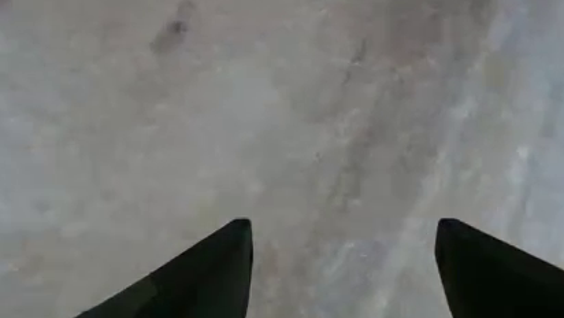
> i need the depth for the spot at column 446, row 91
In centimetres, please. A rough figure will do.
21 centimeters
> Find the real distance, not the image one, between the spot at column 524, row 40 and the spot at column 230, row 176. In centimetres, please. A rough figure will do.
19 centimeters
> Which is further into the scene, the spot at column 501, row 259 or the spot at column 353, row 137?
the spot at column 353, row 137
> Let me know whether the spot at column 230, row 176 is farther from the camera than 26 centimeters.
no
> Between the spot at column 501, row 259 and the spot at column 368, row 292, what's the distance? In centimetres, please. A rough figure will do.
11 centimeters
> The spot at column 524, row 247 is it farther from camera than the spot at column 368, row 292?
yes
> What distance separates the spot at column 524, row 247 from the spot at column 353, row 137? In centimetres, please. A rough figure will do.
11 centimeters
